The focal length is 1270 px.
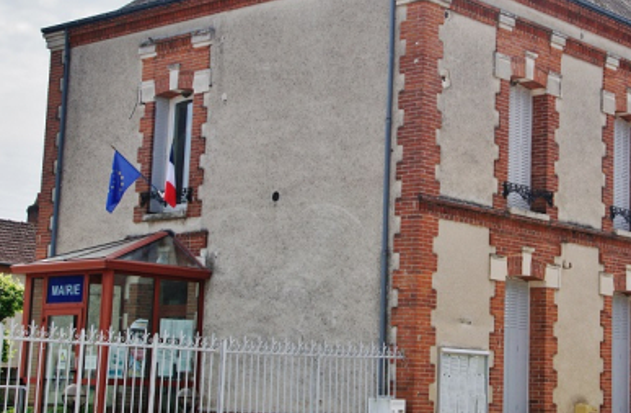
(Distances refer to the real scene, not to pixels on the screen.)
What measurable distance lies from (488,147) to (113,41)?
7.11m

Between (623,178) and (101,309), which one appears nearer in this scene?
(101,309)

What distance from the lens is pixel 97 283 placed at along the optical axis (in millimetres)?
18231

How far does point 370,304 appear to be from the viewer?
17.2 meters

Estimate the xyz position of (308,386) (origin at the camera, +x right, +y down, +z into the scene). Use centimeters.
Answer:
(-8, 229, 1639)

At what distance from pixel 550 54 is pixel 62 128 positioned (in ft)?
27.7

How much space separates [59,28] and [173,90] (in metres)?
3.27

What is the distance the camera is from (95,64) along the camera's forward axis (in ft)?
71.9

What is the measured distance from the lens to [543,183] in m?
19.2

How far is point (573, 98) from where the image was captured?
19.9 metres

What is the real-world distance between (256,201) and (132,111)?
3.44m

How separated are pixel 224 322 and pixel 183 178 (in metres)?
2.71

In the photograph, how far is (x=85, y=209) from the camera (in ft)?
70.5

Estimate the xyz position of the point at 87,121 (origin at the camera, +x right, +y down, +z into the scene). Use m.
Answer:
(-3.86, -1.44, 21.77)

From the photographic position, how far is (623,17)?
21203 mm

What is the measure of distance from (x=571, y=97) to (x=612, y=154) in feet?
4.79

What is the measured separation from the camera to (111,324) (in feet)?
58.9

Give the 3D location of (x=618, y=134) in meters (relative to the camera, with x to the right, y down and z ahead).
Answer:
(5.18, -1.22, 21.41)

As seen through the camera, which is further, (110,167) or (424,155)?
(110,167)

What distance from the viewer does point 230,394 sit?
57.1ft
